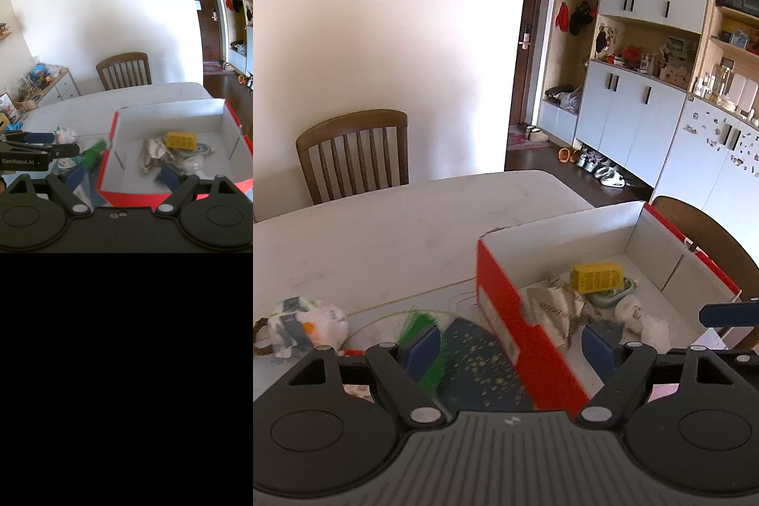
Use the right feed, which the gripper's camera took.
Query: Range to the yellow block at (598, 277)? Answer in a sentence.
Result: I'd say 14.4 inches.
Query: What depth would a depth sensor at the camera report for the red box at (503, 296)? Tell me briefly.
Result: 11.3 inches or so.
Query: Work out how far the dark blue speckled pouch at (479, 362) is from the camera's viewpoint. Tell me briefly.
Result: About 12.5 inches.
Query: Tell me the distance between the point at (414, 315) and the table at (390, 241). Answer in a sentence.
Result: That's roughly 6.2 inches.
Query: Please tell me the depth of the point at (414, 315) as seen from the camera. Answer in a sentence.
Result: That's 14.0 inches.
